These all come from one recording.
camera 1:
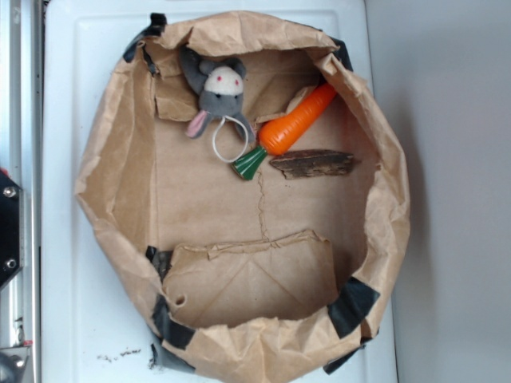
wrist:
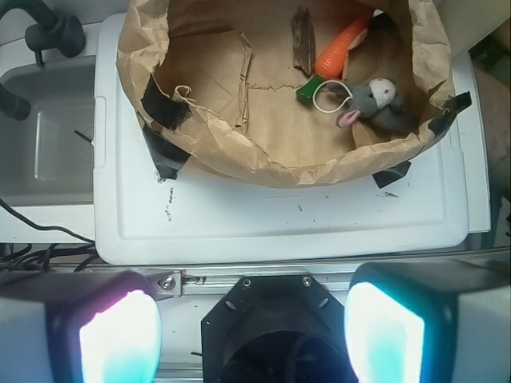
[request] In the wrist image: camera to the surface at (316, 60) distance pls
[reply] Approximately 277 mm
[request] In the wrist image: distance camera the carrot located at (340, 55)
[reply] Approximately 267 mm
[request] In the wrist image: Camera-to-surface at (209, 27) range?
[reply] Approximately 273 mm
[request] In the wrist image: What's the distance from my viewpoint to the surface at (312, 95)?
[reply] Approximately 273 mm
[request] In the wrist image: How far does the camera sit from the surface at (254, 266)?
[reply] Approximately 275 mm
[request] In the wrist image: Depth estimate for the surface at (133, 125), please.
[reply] Approximately 283 mm
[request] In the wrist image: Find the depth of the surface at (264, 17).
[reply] Approximately 274 mm
